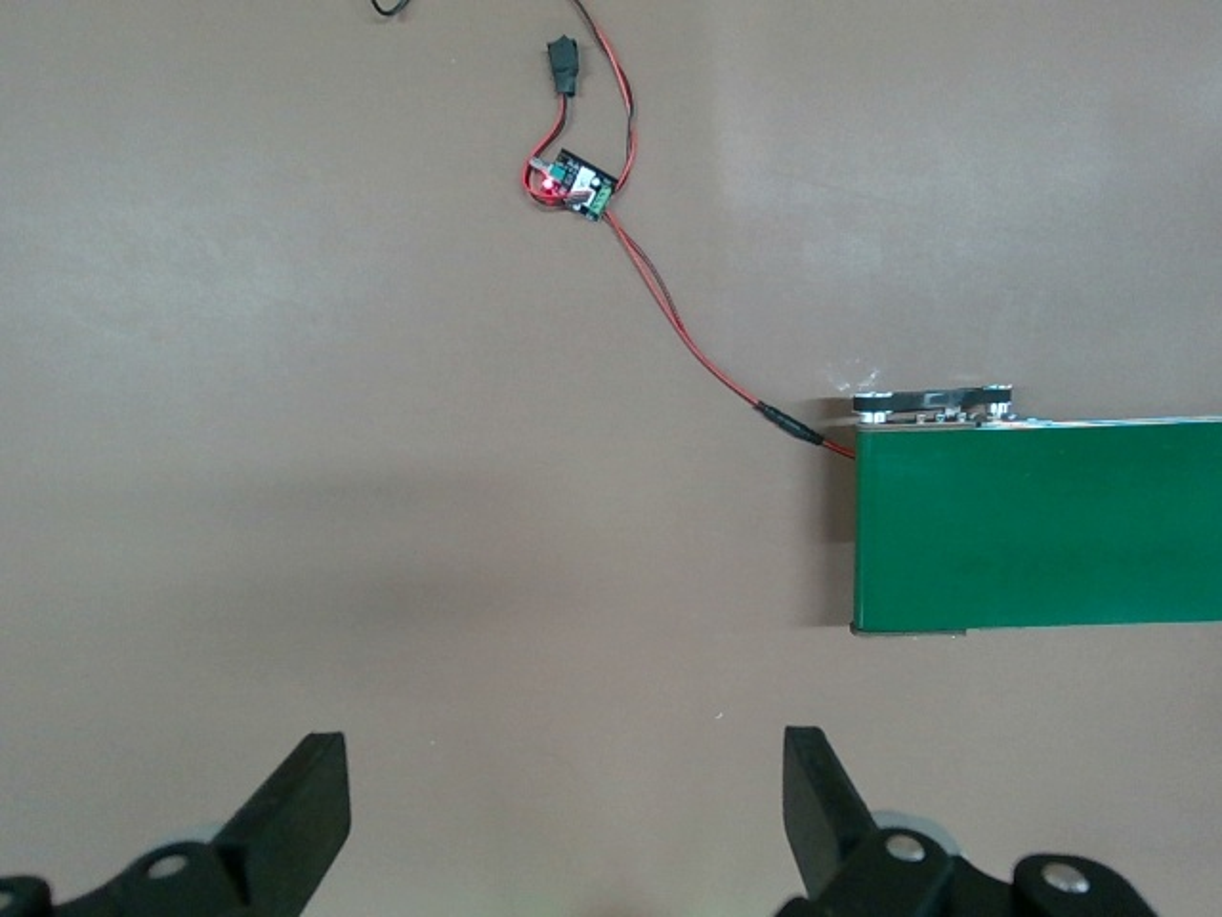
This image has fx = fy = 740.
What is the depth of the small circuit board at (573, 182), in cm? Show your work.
Actual span ≈ 5.1 cm
Edges: (548, 168), (608, 202)
Apparent span = sqrt((608 - 548)^2 + (202 - 168)^2) = 69 px
Distance from the camera = focal length * actual span / apparent span = 740 * 5.1 / 69 = 54.7 cm
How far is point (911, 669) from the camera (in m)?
0.623
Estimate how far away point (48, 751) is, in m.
0.663
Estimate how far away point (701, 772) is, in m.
0.647
